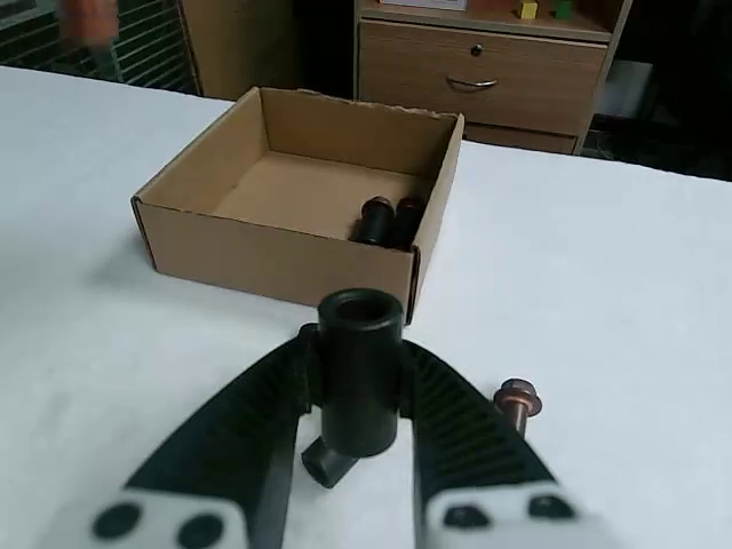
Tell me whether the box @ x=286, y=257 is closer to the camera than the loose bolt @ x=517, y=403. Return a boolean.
False
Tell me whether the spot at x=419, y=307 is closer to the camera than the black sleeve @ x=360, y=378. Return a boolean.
False
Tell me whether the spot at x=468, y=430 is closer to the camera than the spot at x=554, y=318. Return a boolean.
True
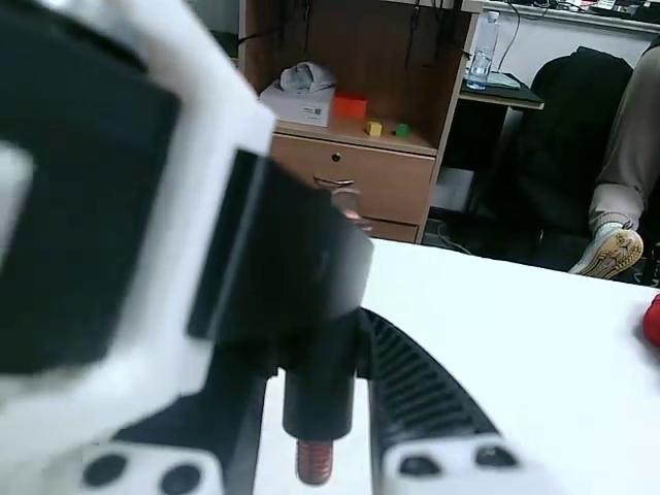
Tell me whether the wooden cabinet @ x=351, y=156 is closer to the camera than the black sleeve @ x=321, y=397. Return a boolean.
False
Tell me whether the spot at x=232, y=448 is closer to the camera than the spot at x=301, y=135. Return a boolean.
True
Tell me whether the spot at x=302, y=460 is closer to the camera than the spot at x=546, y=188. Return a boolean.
True
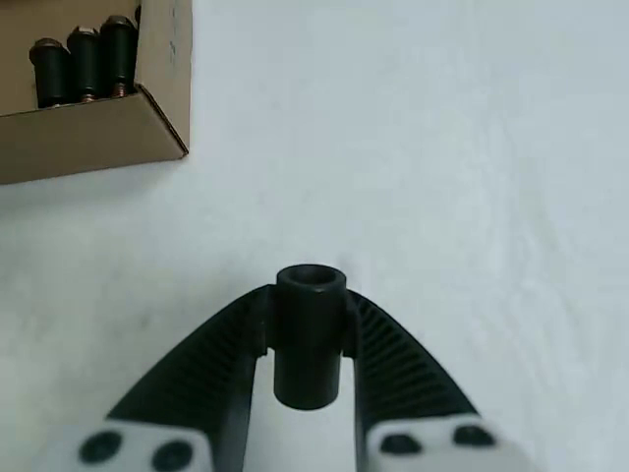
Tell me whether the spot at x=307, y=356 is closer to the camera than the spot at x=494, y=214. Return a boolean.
True
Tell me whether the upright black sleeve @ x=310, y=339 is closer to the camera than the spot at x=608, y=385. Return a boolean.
True
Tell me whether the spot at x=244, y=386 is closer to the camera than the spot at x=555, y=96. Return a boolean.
True
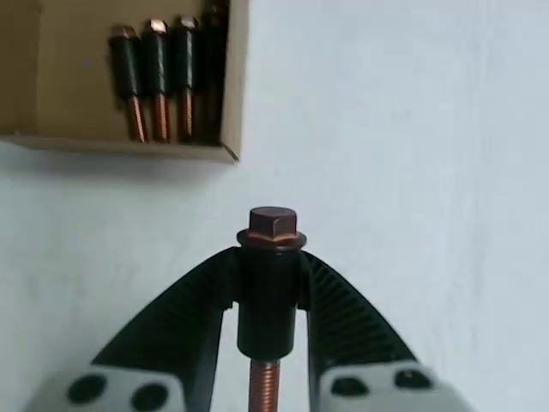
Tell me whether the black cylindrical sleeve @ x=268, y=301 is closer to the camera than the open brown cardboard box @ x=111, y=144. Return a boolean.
True
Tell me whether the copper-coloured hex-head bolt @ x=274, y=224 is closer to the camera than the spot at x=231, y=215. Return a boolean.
True
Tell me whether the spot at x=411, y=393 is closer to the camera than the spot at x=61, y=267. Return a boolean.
True
